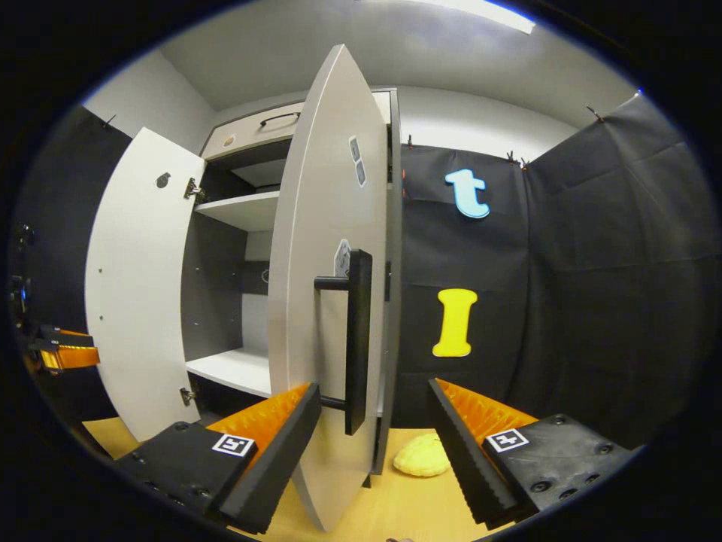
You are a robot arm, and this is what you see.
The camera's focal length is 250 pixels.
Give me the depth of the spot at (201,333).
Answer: approximately 50.5 centimetres
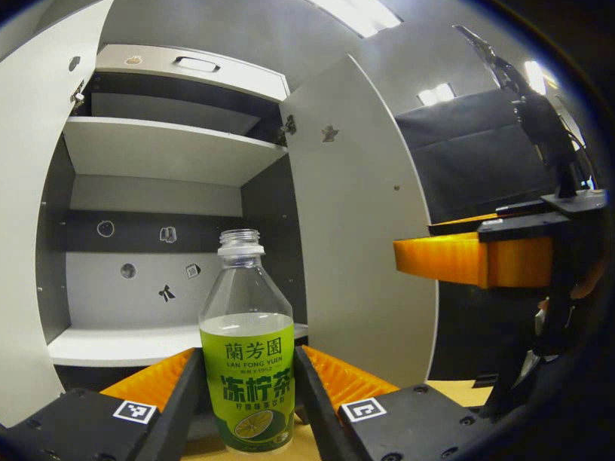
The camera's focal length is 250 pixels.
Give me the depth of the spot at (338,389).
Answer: approximately 8.7 centimetres
